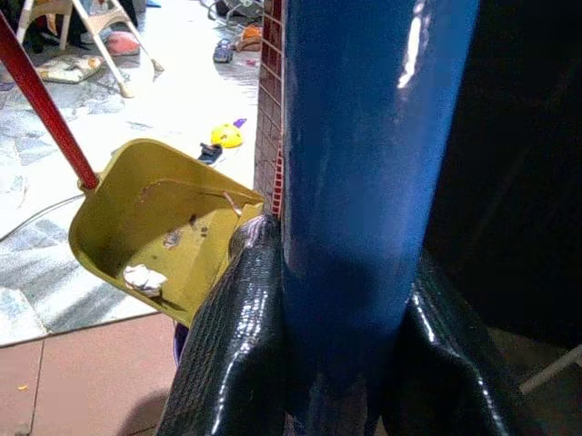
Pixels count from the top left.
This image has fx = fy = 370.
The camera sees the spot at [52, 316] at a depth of 35.7 in.
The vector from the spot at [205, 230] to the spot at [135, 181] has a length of 5.7 in.
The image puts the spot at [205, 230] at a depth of 25.8 in.
